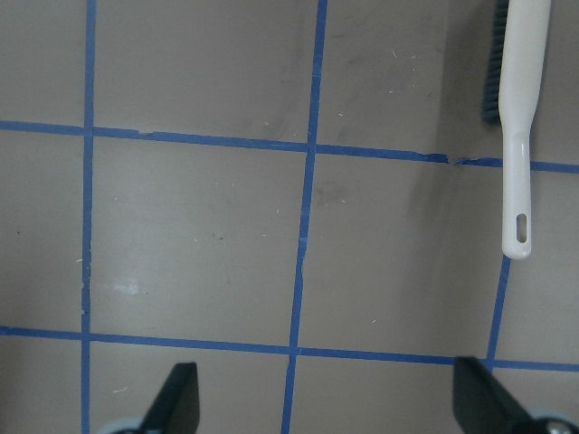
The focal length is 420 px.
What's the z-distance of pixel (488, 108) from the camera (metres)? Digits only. 0.458
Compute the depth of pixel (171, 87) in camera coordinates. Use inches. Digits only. 17.8
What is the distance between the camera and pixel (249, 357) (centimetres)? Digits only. 50.4
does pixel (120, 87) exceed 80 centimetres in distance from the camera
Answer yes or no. No
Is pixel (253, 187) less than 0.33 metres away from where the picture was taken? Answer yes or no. No
